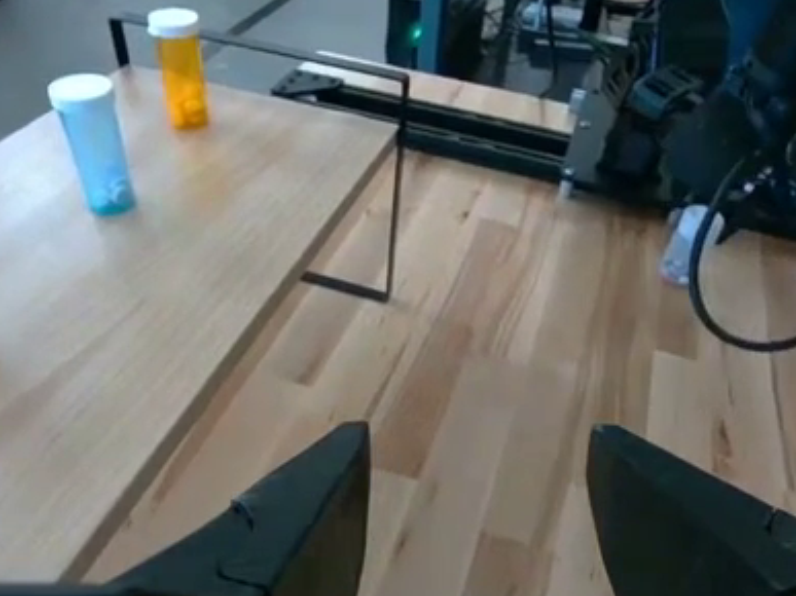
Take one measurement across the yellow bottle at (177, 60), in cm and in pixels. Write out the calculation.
True size ≈ 6.4 cm
Opposite edges: (172, 10), (185, 128)
Size in pixels = √((185 − 172)² + (128 − 10)²) = 119 px
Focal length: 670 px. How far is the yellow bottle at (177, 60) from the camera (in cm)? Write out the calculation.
Depth = focal length × true size ÷ size in pixels = 670 × 6.4 ÷ 119 = 36.0 cm
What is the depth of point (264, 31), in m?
2.900
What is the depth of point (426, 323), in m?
0.506
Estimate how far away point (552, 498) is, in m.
0.407
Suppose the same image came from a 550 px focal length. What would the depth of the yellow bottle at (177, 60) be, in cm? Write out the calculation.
Depth = focal length × true size ÷ size in pixels = 550 × 6.4 ÷ 119 = 29.6 cm
